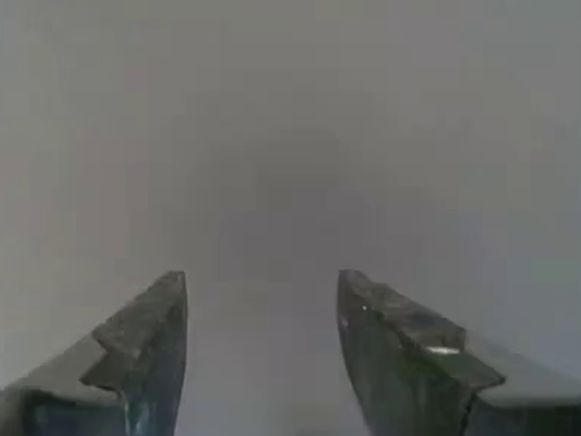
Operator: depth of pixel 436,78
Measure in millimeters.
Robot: 172
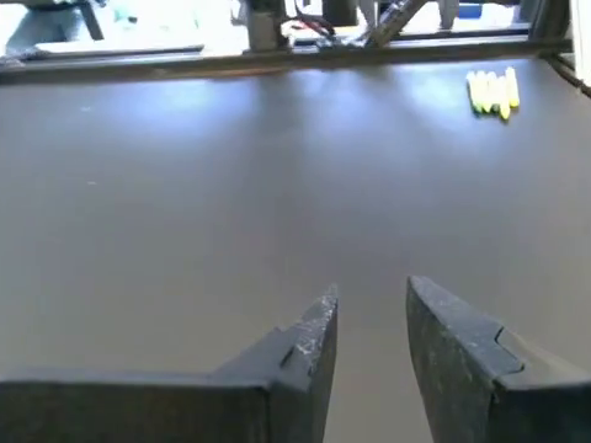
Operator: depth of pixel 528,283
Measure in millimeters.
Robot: 222
